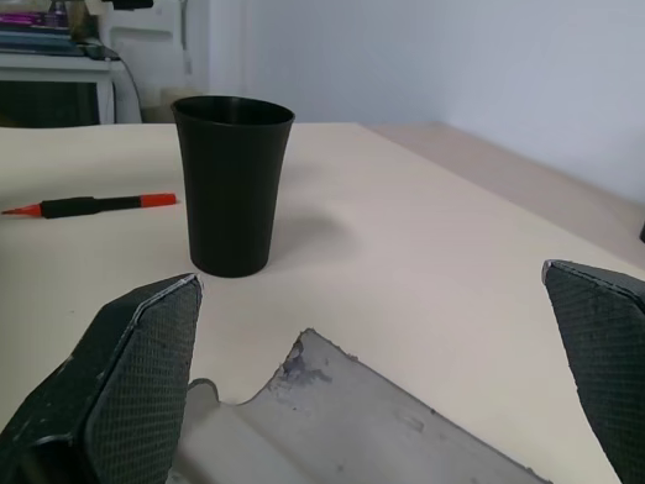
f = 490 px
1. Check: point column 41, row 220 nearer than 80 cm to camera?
yes
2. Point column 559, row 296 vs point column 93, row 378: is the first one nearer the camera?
no
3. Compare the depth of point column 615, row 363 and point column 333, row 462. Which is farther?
point column 333, row 462
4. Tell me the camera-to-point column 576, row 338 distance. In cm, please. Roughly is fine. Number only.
9
